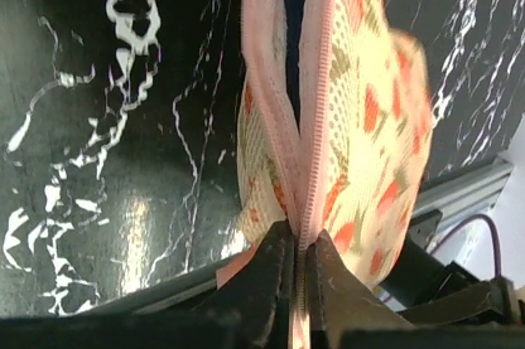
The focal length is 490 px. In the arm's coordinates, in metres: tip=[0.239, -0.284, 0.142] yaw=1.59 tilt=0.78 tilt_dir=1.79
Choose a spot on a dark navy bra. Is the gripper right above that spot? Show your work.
Dark navy bra: pixel (290, 1)
Where the gripper would land: (103, 67)
Offset right in the image ≈ 0.029 m
Offset up in the image ≈ 0.052 m
Image right, in the arm's axes = (cos(yaw), sin(yaw)) = (cos(1.59), sin(1.59)) = (-0.019, 1.000)
Image up, in the arm's axes = (-sin(yaw), cos(yaw)) = (-1.000, -0.019)
Move = offset right * image right + offset up * image up = 0.029 * (-0.019, 1.000) + 0.052 * (-1.000, -0.019) = (-0.053, 0.028) m
Goal = tip + move = (0.239, -0.284) + (-0.053, 0.028) = (0.186, -0.256) m
Length of the move = sqrt((-0.053)^2 + 0.028^2) = 0.060 m
Lined up (within 0.02 m)? 0.060 >= 0.02, so no
